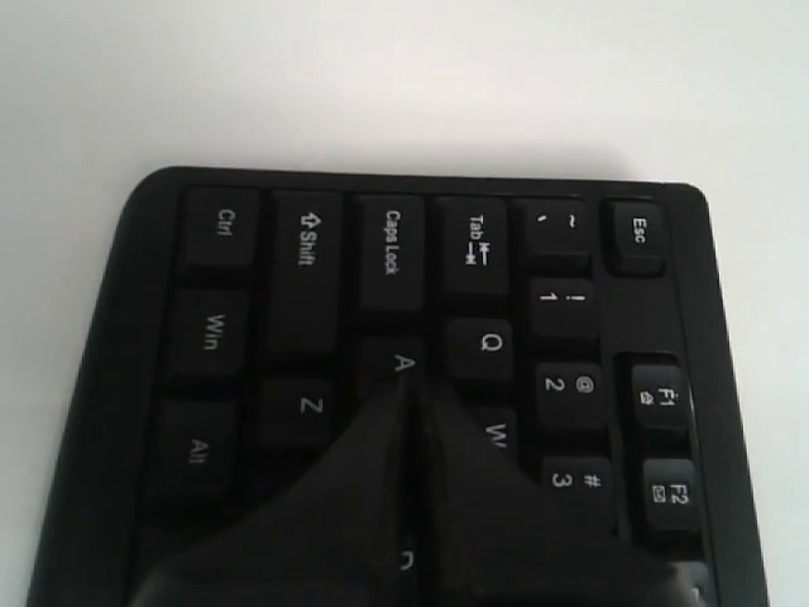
If this photo were cut into a left photo and a right photo, which one, left or right, would the keyboard at (266, 294) mostly be missing from?
right

For the part of the keyboard at (266, 294) to be kept by the crop, which half of the frame should be trimmed off, left or right?
right

